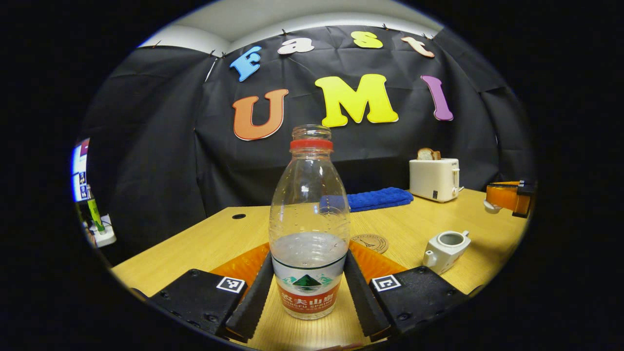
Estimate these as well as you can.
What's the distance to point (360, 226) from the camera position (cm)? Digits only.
36.1
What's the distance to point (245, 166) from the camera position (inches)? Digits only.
26.0
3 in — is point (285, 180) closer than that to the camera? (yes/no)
no
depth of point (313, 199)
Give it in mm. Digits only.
94
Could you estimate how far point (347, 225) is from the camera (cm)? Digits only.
10.2
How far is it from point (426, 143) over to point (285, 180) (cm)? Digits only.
73.9
